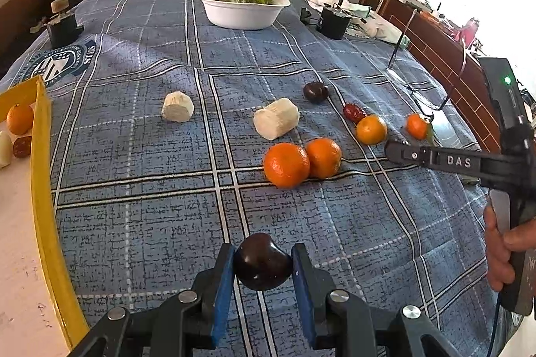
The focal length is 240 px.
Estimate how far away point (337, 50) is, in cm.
35.7
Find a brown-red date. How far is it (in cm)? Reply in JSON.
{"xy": [352, 112], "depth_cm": 25.1}
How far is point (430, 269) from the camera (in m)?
0.178
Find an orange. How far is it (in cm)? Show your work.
Location: (285, 163)
Endpoints: (263, 165), (309, 165)
Size in the image = 309 − 263 = 46 px
True size ≈ 3.5 cm
Depth = focal length × true size / size in the image = 240 × 3.5 / 46 = 18.3 cm
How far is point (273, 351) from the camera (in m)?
0.127
